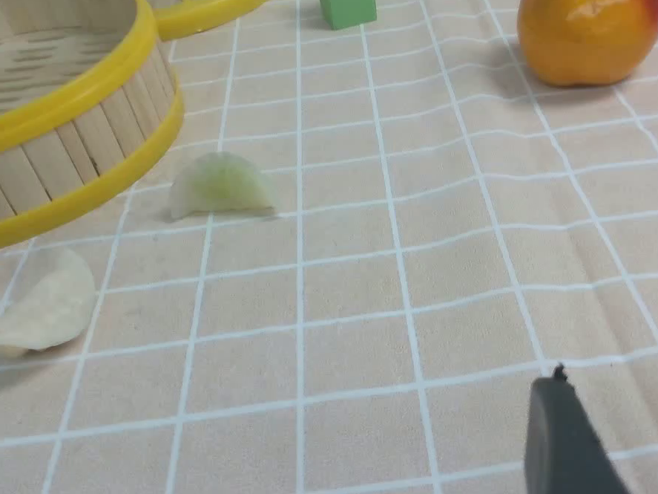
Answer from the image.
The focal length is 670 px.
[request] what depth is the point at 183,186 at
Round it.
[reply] Around 37 centimetres.
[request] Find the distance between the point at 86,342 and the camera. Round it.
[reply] Around 32 centimetres.
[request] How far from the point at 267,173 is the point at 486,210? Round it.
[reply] Around 13 centimetres.
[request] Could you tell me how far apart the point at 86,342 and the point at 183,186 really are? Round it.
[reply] Around 10 centimetres.
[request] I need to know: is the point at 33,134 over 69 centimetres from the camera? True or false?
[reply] False.
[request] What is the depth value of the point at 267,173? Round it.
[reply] Around 40 centimetres.
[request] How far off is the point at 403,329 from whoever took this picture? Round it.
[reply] Around 29 centimetres.
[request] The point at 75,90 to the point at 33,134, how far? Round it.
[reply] Around 3 centimetres.
